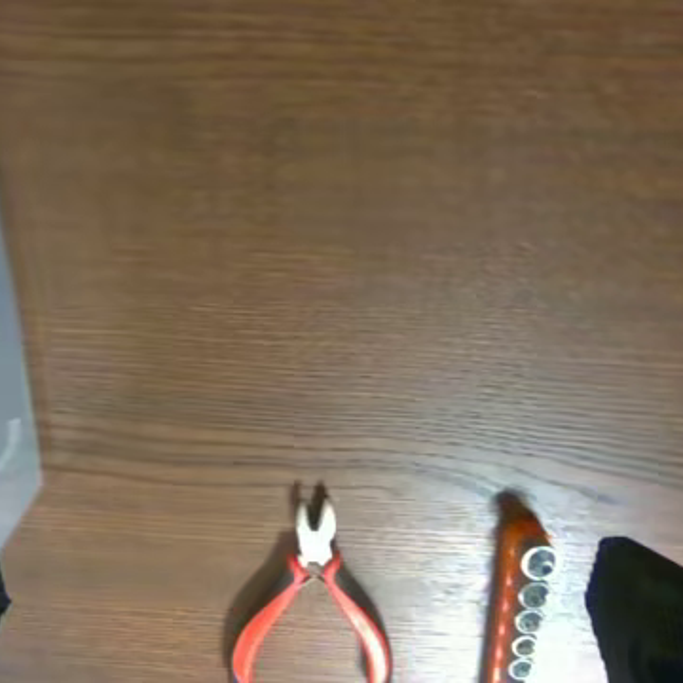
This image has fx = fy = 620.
The pliers is on the left or the right of the end effector? -> right
How far does the TCP still need to travel forward to reach the level of the pliers? (in millimeters) Roughly is fine. -> 138
